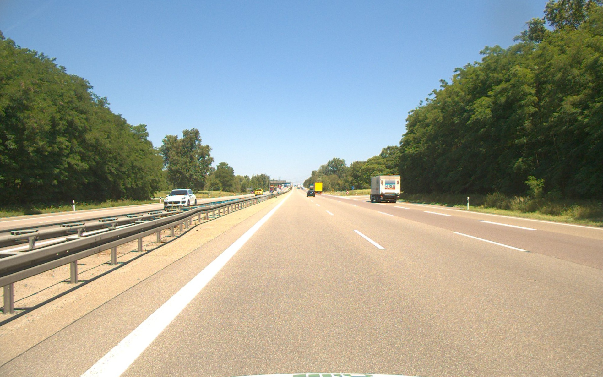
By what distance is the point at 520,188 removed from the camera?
50.5 metres

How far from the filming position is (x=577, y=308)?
679 cm

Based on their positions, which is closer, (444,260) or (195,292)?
(195,292)

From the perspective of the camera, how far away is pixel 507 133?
48222 mm

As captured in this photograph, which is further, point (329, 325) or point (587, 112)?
point (587, 112)

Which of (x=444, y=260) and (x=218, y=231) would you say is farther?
(x=218, y=231)

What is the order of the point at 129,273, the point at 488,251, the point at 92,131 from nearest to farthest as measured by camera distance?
the point at 129,273, the point at 488,251, the point at 92,131

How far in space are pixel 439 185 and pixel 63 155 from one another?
49.8 metres

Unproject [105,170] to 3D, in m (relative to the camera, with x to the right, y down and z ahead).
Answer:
(-28.92, -2.05, 72.84)

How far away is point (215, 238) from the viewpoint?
15.8 meters

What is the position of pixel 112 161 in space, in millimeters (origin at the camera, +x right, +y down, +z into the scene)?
(-28575, -3329, 74762)

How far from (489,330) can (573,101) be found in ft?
126

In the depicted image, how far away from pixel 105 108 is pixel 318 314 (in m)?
74.3

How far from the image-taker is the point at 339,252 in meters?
12.5

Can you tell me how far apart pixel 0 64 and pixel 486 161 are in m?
47.5

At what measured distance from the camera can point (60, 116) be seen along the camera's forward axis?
5357cm

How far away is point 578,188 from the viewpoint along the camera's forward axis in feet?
120

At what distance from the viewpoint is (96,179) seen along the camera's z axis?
2839 inches

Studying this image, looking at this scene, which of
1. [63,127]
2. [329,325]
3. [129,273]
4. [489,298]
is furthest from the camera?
[63,127]

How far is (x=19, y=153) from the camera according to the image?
4742cm

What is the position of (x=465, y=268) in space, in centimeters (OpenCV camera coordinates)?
(318, 159, 1013)

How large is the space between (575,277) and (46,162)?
5622 cm

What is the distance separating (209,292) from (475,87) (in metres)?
56.6
